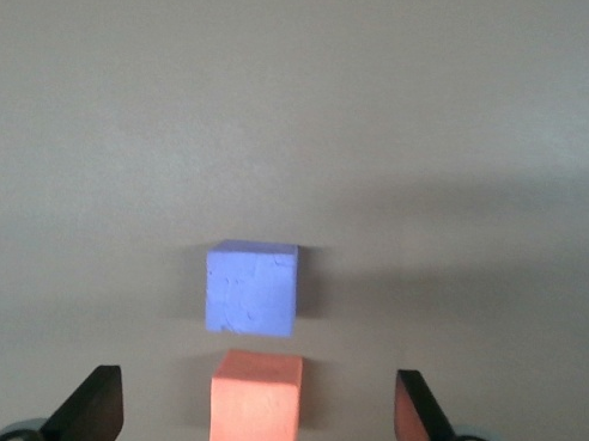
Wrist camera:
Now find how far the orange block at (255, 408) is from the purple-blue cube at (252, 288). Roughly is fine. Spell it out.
eighty-nine millimetres
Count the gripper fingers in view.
Two fingers
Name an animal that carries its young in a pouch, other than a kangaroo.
A koala carries its young in a pouch.
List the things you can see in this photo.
There is a blue cube, an orange-red cube, and two dark gripper fingers over a plain grey surface.
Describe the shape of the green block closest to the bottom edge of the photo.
The block closest to the bottom edge is orange-red rather than green, and it looks like a cube.
